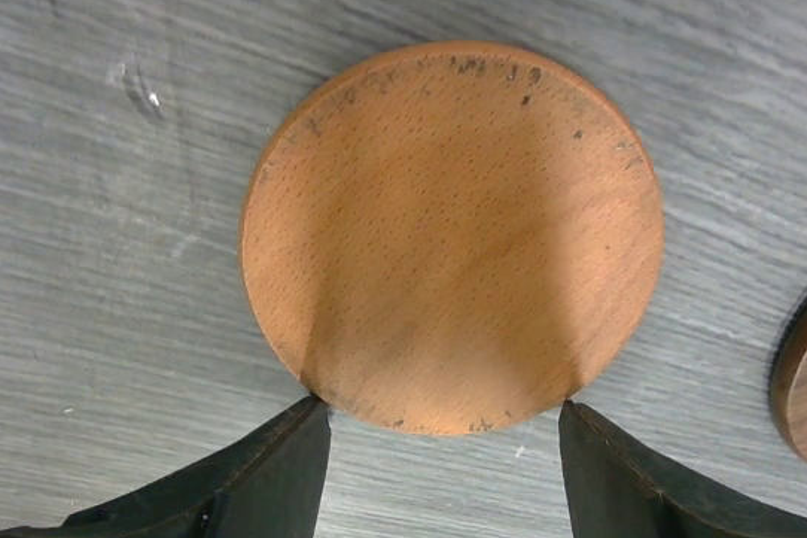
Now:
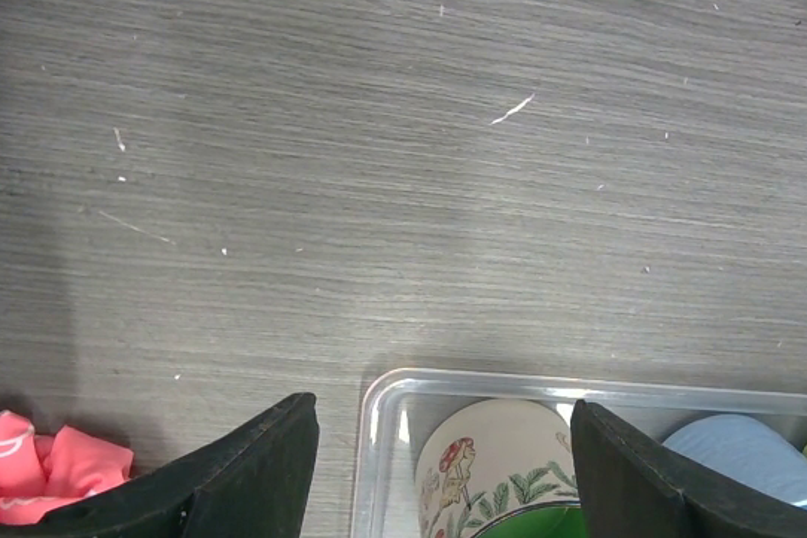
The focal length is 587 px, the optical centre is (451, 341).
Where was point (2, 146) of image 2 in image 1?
out of view
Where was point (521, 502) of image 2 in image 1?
out of view
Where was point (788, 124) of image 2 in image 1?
out of view
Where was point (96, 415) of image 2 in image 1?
out of view
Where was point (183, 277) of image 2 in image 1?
out of view
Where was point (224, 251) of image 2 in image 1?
out of view
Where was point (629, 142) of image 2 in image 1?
out of view
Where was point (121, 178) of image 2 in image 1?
out of view
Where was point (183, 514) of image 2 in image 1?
on the gripper
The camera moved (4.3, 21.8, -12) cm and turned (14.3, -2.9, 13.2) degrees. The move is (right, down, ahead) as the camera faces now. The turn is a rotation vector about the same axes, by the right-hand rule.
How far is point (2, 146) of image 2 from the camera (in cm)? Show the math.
In image 1: out of view, so can't triangulate
Depth ≈ 26.3 cm
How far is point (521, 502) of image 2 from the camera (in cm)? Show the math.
In image 1: out of view, so can't triangulate
Depth ≈ 23.6 cm
